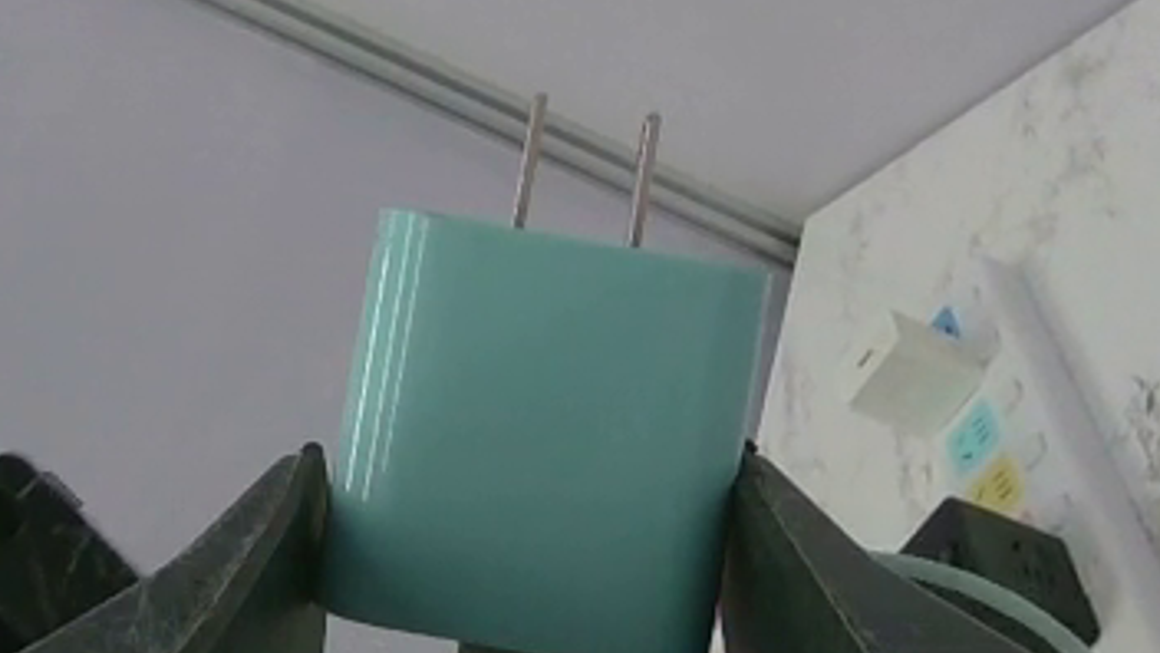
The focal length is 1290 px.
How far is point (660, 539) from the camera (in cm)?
12.8
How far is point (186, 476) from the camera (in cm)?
88.0
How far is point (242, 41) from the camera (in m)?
0.98
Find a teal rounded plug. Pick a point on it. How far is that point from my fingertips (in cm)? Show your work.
Where the fingertips would meet: pixel (528, 483), depth ≈ 14.9 cm
Teal rounded plug: pixel (545, 407), depth ≈ 12.9 cm
Ahead = object depth - fingertip depth = 12.9 - 14.9 = -2.0 cm
Right of the fingertips ≈ 0.2 cm
Down from the fingertips ≈ -1.0 cm
Total distance = sqrt(ahead^2 + right^2 + down^2) = sqrt((-2.0)^2 + 0.2^2 + (-1.0)^2) = 2.2 cm
